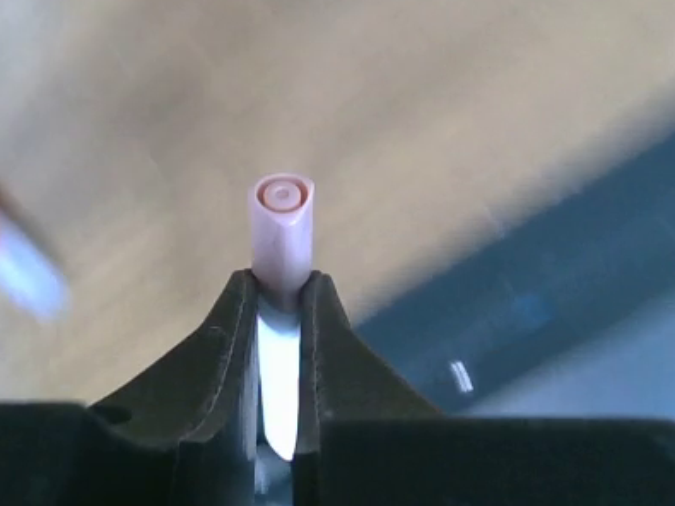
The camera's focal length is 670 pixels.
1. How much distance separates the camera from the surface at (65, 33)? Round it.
14 centimeters
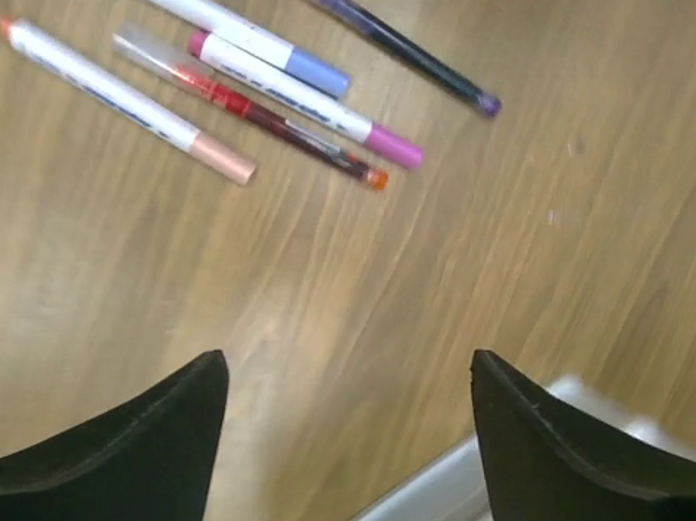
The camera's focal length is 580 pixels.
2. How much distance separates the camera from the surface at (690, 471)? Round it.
7 centimeters
